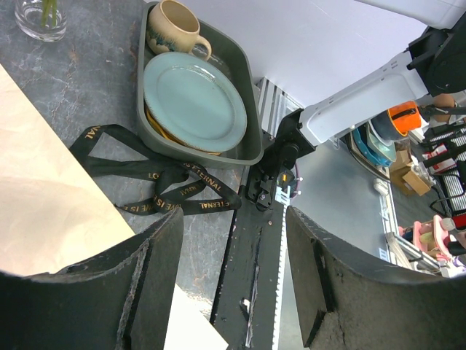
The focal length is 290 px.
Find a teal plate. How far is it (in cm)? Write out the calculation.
Location: (193, 101)
Edge pixels: (145, 66), (242, 136)
Apparent span = sqrt((242 - 145)^2 + (136 - 66)^2) = 120 px
Physical span: about 21.7 cm
Distance = focal length * physical span / apparent span = 290 * 21.7 / 120 = 52.4 cm
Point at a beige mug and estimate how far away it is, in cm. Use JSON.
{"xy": [173, 27], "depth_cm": 52.6}
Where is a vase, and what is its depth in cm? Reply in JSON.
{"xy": [41, 18], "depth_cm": 44.3}
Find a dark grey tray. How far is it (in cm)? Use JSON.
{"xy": [228, 57], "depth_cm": 69.8}
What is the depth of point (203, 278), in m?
0.45
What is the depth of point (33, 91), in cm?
41.5
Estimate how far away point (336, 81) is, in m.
0.80
